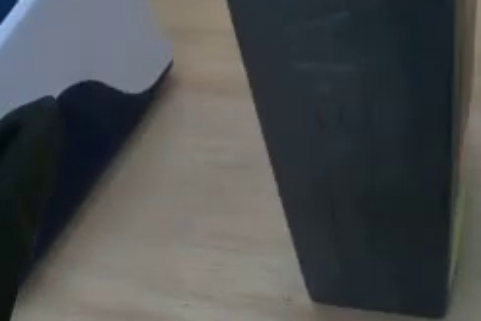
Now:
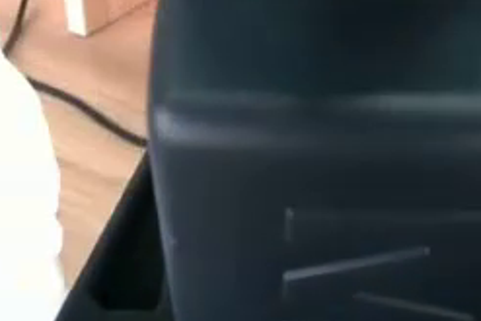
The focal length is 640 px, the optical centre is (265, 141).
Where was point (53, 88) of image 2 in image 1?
out of view
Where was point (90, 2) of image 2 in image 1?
out of view
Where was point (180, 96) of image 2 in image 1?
on the gripper
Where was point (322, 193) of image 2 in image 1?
on the gripper
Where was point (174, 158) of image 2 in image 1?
on the gripper
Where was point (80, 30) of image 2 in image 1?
out of view
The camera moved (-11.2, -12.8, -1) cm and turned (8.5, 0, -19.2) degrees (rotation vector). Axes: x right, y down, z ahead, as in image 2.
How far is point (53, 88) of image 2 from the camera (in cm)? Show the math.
In image 1: out of view, so can't triangulate
Depth ≈ 44.4 cm
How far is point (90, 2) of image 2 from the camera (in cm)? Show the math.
In image 1: out of view, so can't triangulate
Depth ≈ 49.5 cm
